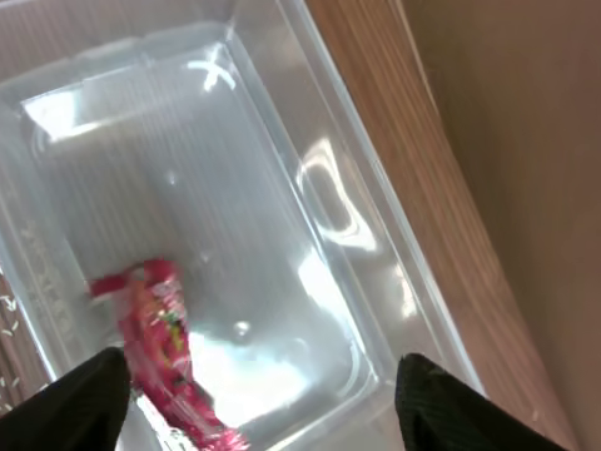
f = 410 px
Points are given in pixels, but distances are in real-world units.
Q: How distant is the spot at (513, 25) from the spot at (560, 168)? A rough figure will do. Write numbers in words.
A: One hundred nine millimetres.
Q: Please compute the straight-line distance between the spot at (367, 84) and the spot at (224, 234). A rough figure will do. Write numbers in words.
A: One hundred eighty-nine millimetres.
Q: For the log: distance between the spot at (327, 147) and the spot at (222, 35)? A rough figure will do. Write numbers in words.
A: One hundred twenty-seven millimetres.
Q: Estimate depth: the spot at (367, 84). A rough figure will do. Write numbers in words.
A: Three hundred sixty-eight millimetres.
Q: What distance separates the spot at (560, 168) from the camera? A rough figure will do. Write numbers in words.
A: Three hundred nine millimetres.
